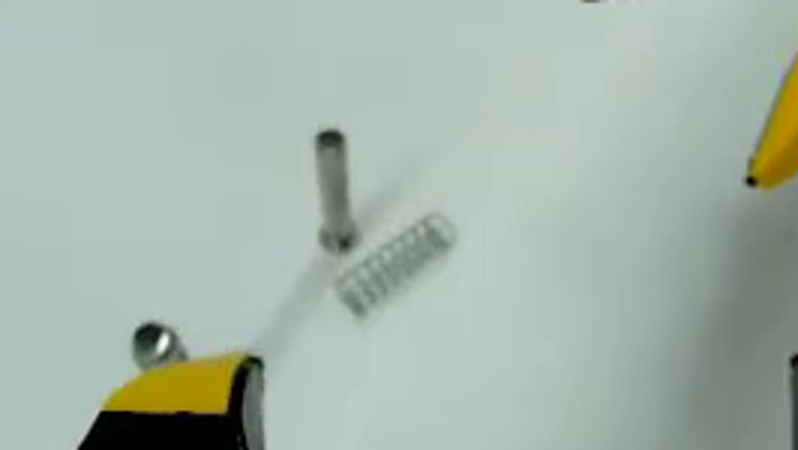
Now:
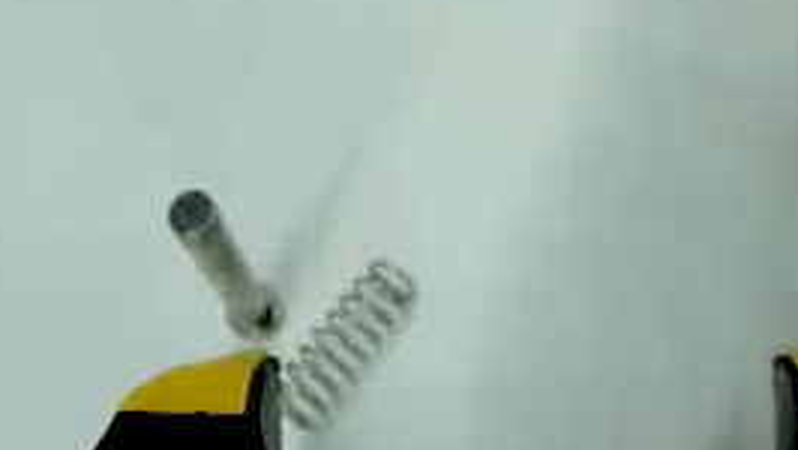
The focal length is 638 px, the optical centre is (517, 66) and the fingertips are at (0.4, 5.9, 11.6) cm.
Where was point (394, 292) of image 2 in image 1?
[439, 238]
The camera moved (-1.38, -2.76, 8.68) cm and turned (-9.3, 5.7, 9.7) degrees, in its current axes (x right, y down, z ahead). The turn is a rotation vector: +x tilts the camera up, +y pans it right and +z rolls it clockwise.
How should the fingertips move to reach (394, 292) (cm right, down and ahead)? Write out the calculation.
Same point in image 1: (439, 238)
Lens distortion: small
With the camera's turn undone = (439, 238) rotated by (9.3, -5.7, -9.7) degrees = (398, 148)
Parallax in y = 148 - 292 = -144 px
Pixels from centre = 148 - 66 = 82 px
Depth = (focal length * move down - pixels from centre * move ahead) / parallax = (638 * (-2.76) - 82 * 8.68) / (-144) = (-1760.88 - 711.76) / (-144) = -2472.64 / (-144) = 17.2 cm
Right of the camera: about -3.5 cm
Down from the camera: about 6.5 cm
Offset = (right, down, depth) - fingertips = (-3.5, 6.5, 17.2) - (0.4, 5.9, 11.6) = (-3.9, 0.6, 5.6) cm
If I closed now, would that point be between the fingertips? no
